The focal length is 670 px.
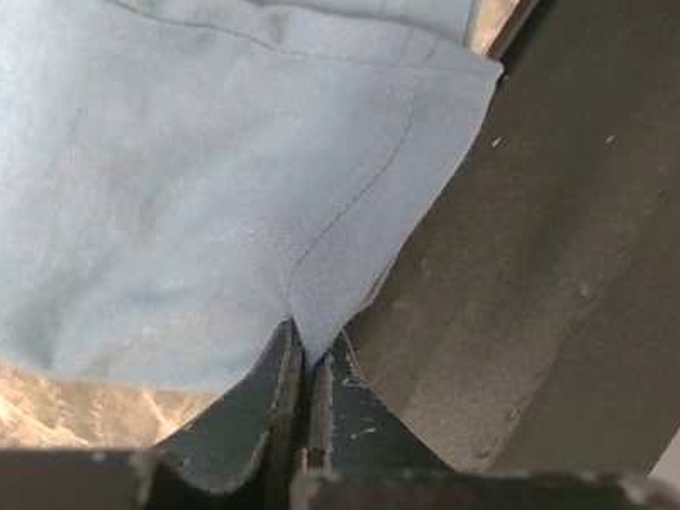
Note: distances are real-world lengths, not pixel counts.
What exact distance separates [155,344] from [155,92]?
0.066 meters

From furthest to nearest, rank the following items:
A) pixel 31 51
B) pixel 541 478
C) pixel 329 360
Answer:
pixel 31 51, pixel 329 360, pixel 541 478

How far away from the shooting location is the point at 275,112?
176mm

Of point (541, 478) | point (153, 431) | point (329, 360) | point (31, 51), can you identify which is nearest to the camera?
point (541, 478)

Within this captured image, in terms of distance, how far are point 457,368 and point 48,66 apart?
140mm

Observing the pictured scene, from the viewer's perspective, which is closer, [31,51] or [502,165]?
[31,51]

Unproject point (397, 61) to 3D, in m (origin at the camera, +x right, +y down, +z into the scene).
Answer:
(0.016, -0.052, 0.180)

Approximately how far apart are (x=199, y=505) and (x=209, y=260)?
133 millimetres

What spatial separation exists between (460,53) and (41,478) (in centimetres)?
17.0

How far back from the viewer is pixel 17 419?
0.181 meters

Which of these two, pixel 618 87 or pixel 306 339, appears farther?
pixel 618 87

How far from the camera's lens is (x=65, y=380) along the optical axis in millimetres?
182

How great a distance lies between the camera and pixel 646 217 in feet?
0.668

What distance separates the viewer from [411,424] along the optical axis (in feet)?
0.654

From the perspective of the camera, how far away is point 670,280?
0.682 feet

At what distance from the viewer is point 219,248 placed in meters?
0.170

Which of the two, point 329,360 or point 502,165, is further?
point 502,165

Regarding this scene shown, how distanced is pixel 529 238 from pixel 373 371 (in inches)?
2.41

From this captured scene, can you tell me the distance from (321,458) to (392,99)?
0.121 m

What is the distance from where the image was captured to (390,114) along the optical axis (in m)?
0.179

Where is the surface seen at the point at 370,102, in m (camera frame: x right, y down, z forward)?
(0.008, -0.041, 0.178)

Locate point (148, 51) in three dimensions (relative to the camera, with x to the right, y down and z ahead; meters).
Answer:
(-0.049, -0.052, 0.170)

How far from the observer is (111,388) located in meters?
0.185
